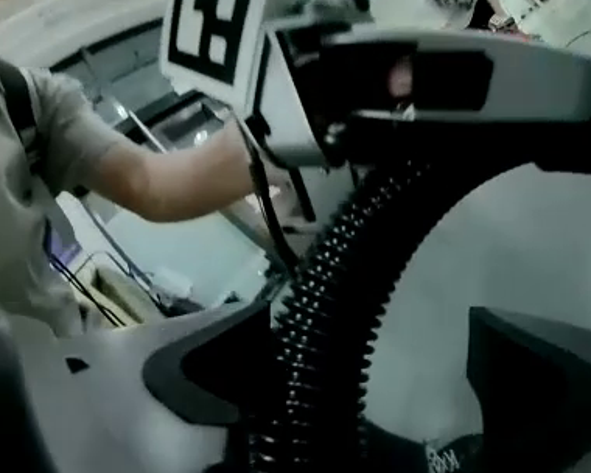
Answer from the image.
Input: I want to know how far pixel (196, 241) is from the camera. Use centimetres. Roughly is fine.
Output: around 230 centimetres
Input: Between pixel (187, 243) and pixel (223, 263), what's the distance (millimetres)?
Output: around 384 millimetres
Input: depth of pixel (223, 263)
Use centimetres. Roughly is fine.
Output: around 232 centimetres
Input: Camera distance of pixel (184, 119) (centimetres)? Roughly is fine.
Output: around 262 centimetres
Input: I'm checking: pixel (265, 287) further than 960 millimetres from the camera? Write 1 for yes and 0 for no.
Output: 1
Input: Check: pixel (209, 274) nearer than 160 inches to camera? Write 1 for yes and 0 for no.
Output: 1
